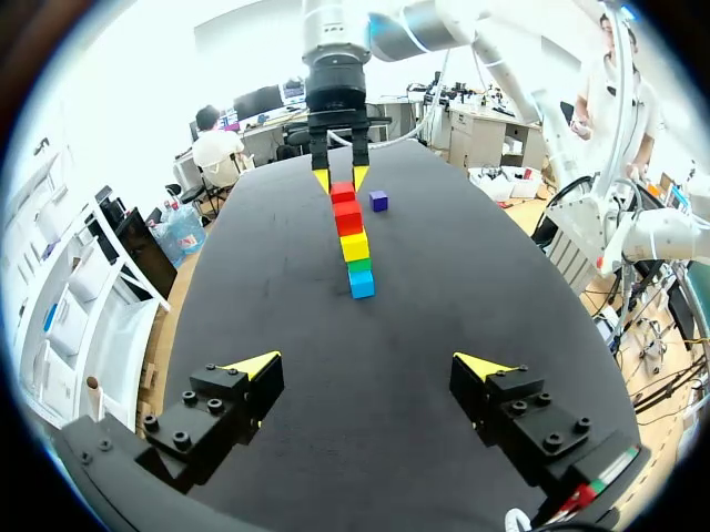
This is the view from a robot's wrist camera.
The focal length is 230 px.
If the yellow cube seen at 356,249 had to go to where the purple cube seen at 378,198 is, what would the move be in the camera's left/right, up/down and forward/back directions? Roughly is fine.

right by 4 cm / up by 12 cm / forward by 17 cm

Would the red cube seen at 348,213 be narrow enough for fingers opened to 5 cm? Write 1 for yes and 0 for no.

1

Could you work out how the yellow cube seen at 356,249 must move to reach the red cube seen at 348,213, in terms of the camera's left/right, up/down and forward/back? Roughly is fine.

left by 1 cm / up by 4 cm / back by 2 cm

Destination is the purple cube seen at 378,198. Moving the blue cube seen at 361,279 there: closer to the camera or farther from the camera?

farther

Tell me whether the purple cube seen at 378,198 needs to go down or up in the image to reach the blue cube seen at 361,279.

down

